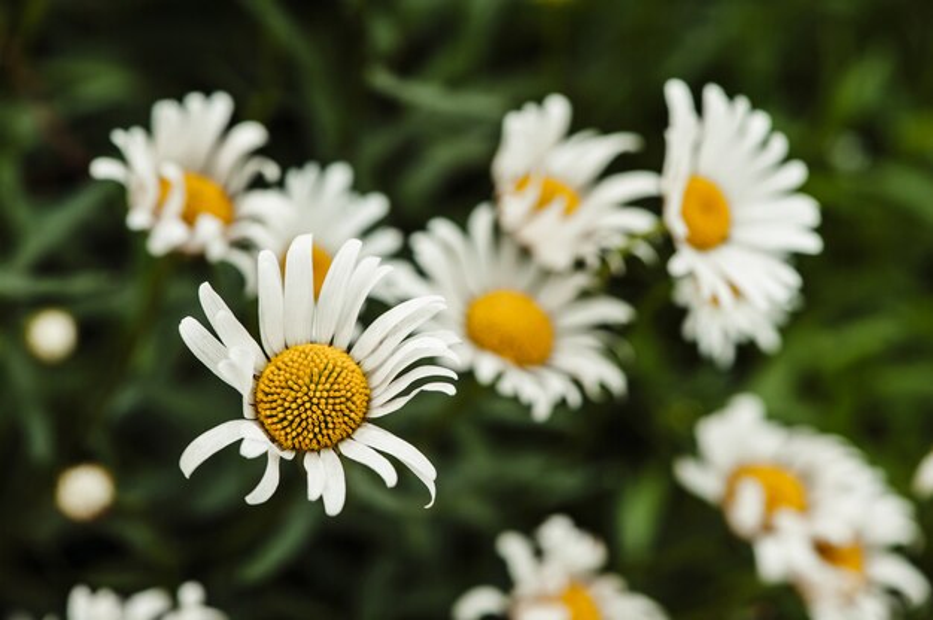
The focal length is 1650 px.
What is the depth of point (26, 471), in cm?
39.0
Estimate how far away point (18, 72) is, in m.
0.406
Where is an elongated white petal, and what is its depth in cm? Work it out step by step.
Location: (210, 444)
Endpoints: (179, 465), (249, 421)
Apparent size = √((249 − 179)² + (465 − 421)²) = 83 px
Actual size ≈ 1.3 cm
Depth = focal length × actual size / apparent size = 1650 × 1.3 / 83 = 25.8 cm
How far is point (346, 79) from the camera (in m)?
0.419
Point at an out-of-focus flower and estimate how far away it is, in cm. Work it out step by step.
Location: (735, 203)
Endpoints: (705, 87), (768, 316)
Apparent size = √((768 − 705)² + (316 − 87)²) = 238 px
Actual size ≈ 4.8 cm
Depth = focal length × actual size / apparent size = 1650 × 4.8 / 238 = 33.3 cm
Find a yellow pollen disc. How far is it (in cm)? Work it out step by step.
Location: (312, 397)
Endpoints: (257, 415), (365, 380)
Apparent size = √((365 − 257)² + (415 − 380)²) = 114 px
Actual size ≈ 1.9 cm
Depth = focal length × actual size / apparent size = 1650 × 1.9 / 114 = 27.5 cm
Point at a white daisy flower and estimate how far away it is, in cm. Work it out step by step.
Location: (318, 373)
Endpoints: (181, 459), (443, 307)
Apparent size = √((443 − 181)² + (459 − 307)²) = 303 px
Actual size ≈ 5.1 cm
Depth = focal length × actual size / apparent size = 1650 × 5.1 / 303 = 27.8 cm
